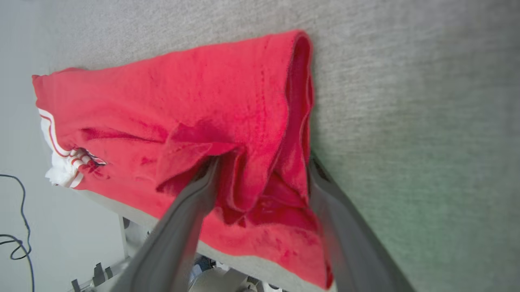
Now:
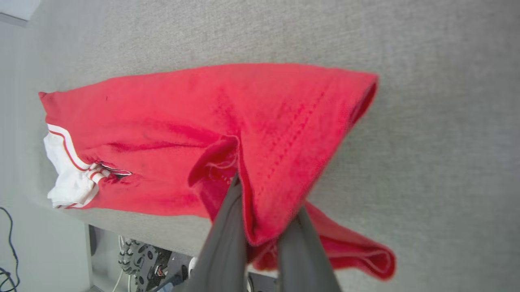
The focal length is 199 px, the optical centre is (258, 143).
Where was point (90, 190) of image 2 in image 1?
[73, 174]
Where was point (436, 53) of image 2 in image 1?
out of view
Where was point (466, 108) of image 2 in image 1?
out of view
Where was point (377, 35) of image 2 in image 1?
out of view
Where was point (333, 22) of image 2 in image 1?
out of view
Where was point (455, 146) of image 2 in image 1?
out of view
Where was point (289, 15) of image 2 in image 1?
out of view
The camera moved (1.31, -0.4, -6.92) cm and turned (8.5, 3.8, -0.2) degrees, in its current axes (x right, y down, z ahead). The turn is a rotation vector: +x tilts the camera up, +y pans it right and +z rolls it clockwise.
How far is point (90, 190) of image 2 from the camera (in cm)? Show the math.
Match in image 1: (73, 174)
Lens distortion: too large to triangulate
Depth ≈ 24.6 cm
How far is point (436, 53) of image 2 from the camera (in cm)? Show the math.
Match in image 1: out of view, so can't triangulate
Depth ≈ 10.6 cm
